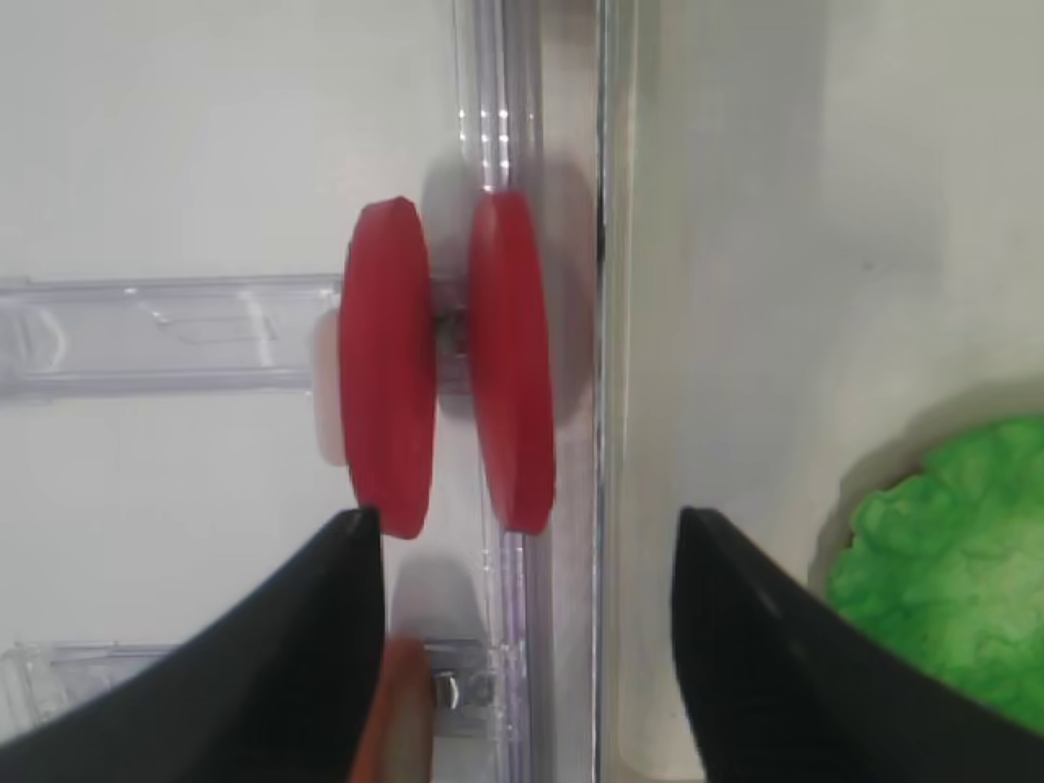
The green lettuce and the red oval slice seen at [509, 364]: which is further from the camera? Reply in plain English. The green lettuce is farther.
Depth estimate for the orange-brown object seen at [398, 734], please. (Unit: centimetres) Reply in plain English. The depth is 21 centimeters.
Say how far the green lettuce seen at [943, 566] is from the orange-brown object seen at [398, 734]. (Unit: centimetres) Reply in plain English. Straight line: 16 centimeters.
